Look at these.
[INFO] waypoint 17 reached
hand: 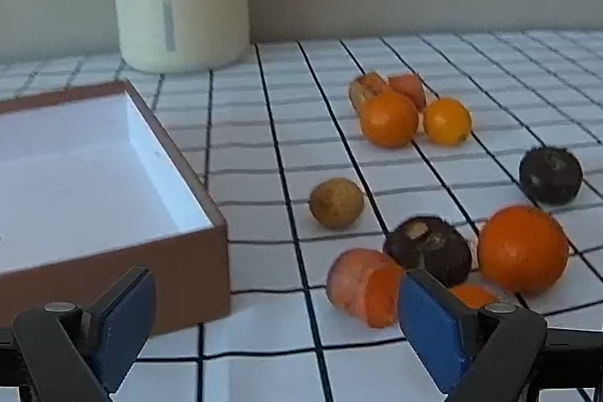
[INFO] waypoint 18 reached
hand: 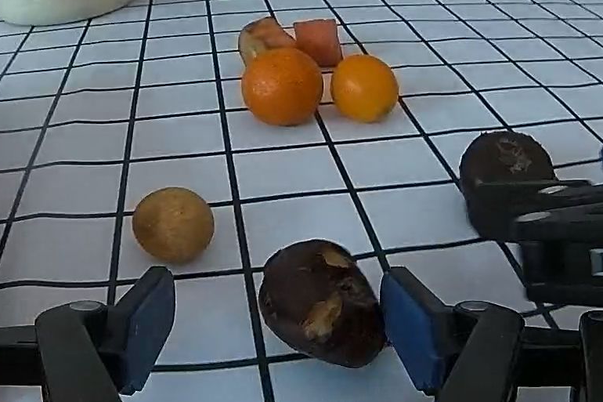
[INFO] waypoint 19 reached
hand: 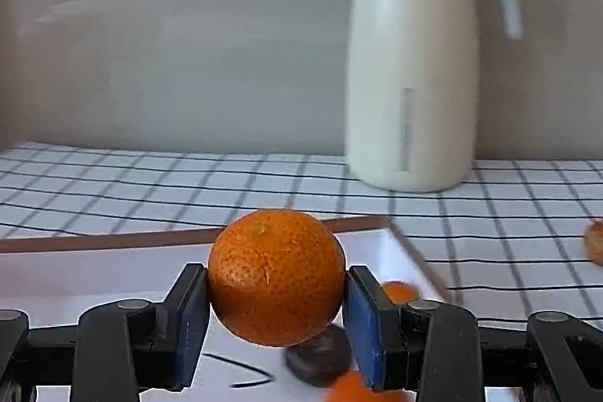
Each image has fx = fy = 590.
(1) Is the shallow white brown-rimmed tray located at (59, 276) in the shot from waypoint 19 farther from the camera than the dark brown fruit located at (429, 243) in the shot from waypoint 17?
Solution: Yes
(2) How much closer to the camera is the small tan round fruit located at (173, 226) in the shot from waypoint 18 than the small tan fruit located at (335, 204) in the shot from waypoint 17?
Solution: 4.1 inches
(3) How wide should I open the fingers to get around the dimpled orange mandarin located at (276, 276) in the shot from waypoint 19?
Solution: 1.4 inches
